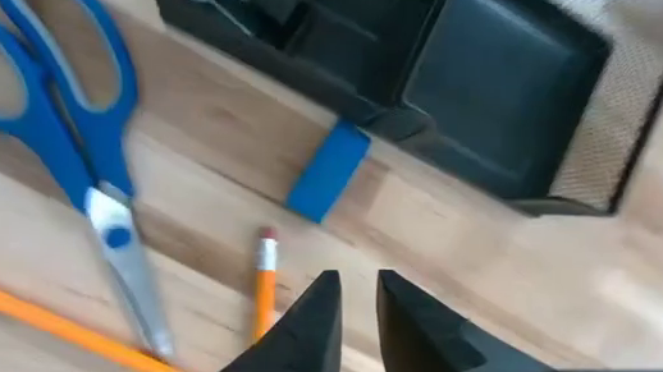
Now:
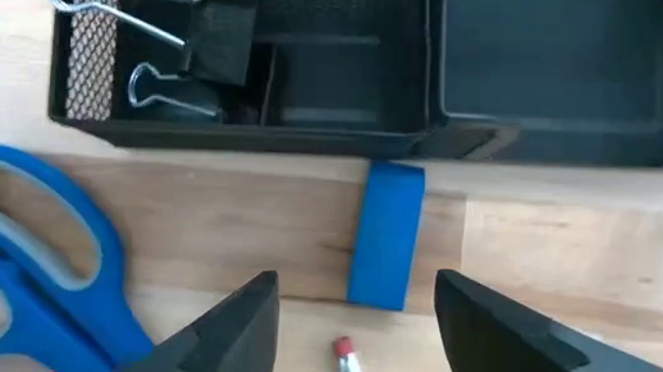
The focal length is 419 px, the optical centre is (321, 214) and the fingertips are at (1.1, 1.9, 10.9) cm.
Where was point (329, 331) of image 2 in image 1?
[261, 219]
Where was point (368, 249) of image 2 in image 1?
[313, 177]
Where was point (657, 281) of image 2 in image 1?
[480, 273]
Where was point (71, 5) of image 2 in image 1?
out of view
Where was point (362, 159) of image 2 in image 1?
[335, 114]
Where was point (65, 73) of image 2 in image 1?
out of view
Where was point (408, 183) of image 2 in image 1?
[357, 144]
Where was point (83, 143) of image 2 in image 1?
out of view
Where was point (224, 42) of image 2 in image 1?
out of view
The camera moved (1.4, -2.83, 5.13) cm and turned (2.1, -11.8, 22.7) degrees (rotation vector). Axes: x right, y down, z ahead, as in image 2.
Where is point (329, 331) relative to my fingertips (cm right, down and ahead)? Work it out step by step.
Same point in image 1: (261, 219)
Lens distortion: small
With the camera's turn undone = (261, 219) rotated by (-2.1, 11.8, -22.7) degrees = (355, 240)
Disparity in y = 240 - 331 = -91 px
Pixels from centre = 240 - 214 = 26 px
Depth = (focal length × move down - pixels from centre × move ahead) / disparity = (419 × (-2.83) - 26 × 5.13) / (-91) = (-1185.77 - 133.38) / (-91) = -1319.15 / (-91) = 14.5 cm
Right of the camera = (x - centre x) × depth / focal length = (329 - 321) × 14.5 / 419 = 0.3 cm
Down from the camera = (y - centre y) × depth / focal length = (331 - 214) × 14.5 / 419 = 4.0 cm
Offset = (right, down, depth) - fingertips = (0.3, 4.0, 14.5) - (1.1, 1.9, 10.9) = (-0.8, 2.1, 3.6) cm
Between the fingers? no
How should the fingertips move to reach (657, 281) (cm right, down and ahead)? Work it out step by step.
Same point in image 1: (480, 273)
Lens distortion: small
With the camera's turn undone = (480, 273) rotated by (-2.1, 11.8, -22.7) degrees = (603, 204)
Disparity in y = 204 - 281 = -77 px
Pixels from centre = 204 - 214 = -10 px
Depth = (focal length × move down - pixels from centre × move ahead) / disparity = (419 × (-2.83) - (-10) × 5.13) / (-77) = (-1185.77 - (-51.3)) / (-77) = -1134.47 / (-77) = 14.7 cm
Right of the camera = (x - centre x) × depth / focal length = (657 - 321) × 14.7 / 419 = 11.8 cm
Down from the camera = (y - centre y) × depth / focal length = (281 - 214) × 14.7 / 419 = 2.4 cm
Offset = (right, down, depth) - fingertips = (11.8, 2.4, 14.7) - (1.1, 1.9, 10.9) = (10.7, 0.5, 3.8) cm
Between the fingers? no
